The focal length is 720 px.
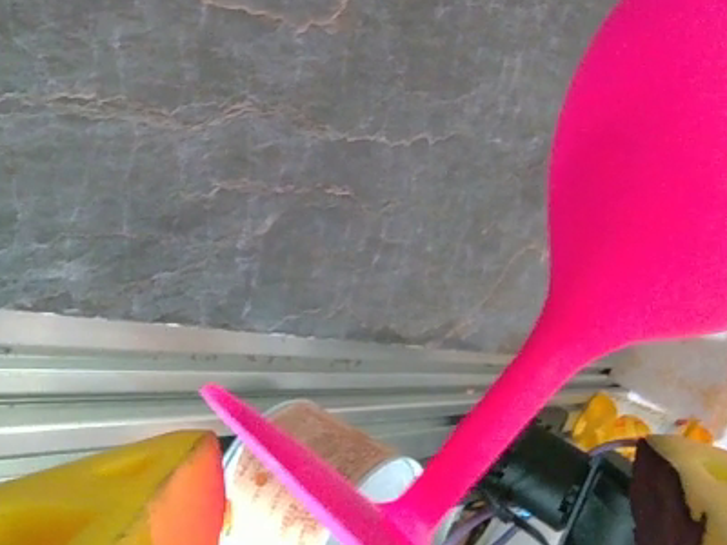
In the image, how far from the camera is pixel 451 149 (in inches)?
14.04

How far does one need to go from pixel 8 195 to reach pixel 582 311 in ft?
0.53

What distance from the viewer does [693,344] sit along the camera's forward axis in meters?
0.81

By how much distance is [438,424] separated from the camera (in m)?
0.48

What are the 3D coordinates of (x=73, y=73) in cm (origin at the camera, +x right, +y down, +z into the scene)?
(-8.1, -5.6, 20.2)

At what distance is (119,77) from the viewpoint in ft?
0.70

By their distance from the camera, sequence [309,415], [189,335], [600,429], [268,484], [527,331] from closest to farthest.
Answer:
[189,335] → [268,484] → [309,415] → [527,331] → [600,429]

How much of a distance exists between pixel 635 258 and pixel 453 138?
24.2 cm

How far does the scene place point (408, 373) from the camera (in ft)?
1.38

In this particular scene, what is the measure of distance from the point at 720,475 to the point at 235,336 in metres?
0.24

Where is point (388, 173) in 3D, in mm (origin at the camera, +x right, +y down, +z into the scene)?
(12, -46, 326)

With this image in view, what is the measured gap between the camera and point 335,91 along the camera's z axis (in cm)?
28.0

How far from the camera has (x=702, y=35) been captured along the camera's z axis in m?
0.12

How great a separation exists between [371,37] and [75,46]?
0.12m

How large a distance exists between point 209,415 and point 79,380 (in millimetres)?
69

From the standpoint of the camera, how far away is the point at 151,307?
10.19 inches

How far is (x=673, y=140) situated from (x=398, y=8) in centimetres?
19.1

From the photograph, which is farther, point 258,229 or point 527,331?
point 527,331

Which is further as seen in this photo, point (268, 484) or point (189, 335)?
point (268, 484)

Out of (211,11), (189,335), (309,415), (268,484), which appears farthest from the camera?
(309,415)

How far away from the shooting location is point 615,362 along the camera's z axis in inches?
31.14

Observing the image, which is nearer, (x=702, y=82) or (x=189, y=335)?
(x=702, y=82)

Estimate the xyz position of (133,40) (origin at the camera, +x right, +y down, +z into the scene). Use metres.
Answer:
(-0.068, -0.068, 0.210)
